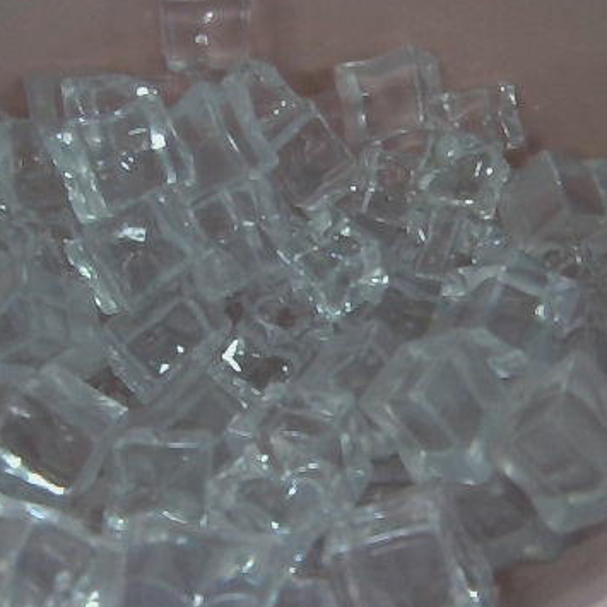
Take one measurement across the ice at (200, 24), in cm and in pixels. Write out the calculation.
True size ~ 2.4 cm
Endpoints: (161, 27), (248, 22)
Size in pixels = sqrt((248 - 161)**2 + (27 - 22)**2) = 87 px
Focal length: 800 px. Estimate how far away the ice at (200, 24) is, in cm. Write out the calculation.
Depth = focal length * true size / size in pixels = 800 * 2.4 / 87 = 22.1 cm
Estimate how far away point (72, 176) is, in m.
0.188
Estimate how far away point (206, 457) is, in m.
0.157
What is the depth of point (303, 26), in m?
0.228
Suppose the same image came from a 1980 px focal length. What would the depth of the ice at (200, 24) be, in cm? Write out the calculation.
Depth = focal length * true size / size in pixels = 1980 * 2.4 / 87 = 54.6 cm
